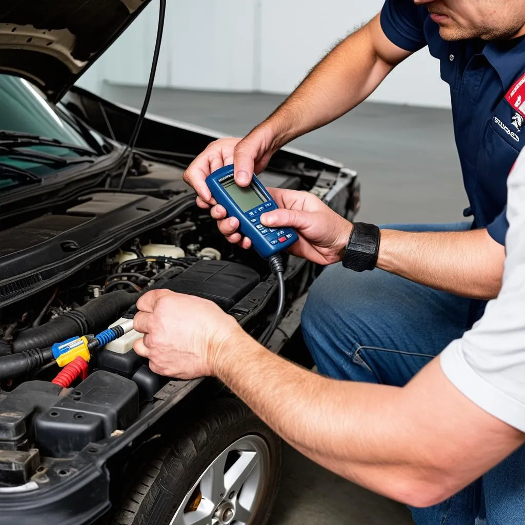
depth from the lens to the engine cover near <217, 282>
145.7 cm

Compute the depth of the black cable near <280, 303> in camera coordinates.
135.7 cm

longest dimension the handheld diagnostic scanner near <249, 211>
14.6 cm

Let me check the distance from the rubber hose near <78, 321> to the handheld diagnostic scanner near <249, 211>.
28.4 cm

